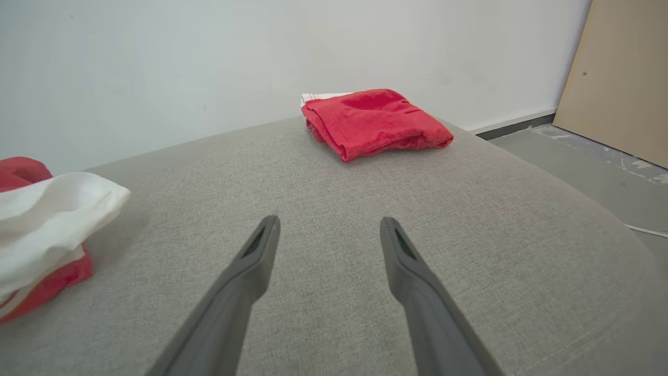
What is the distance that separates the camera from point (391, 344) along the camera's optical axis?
15.2cm

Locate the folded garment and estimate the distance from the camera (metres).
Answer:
(373, 120), 0.297 metres

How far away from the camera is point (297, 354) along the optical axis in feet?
0.502

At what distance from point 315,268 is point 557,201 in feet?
0.750

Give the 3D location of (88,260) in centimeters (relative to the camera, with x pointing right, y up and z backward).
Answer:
(-20.8, -6.2, -20.9)

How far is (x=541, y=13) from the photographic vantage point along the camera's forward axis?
806 mm

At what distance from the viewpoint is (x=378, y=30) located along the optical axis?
691 millimetres

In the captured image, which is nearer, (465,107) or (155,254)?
(155,254)

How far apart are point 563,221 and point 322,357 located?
22.3cm

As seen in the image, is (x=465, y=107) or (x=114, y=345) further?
(x=465, y=107)

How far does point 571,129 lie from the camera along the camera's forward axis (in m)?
1.034

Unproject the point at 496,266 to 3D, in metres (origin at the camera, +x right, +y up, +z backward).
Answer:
(0.119, -0.057, -0.185)

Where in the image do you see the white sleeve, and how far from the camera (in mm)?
(47, 220), 186 mm

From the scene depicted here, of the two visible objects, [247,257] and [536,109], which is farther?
[536,109]

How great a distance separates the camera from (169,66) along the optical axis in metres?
0.592

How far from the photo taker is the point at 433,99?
869 millimetres

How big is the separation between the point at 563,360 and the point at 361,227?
150mm

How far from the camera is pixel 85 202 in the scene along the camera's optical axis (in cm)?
20.8

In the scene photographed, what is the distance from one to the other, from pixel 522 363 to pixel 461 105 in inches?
37.38
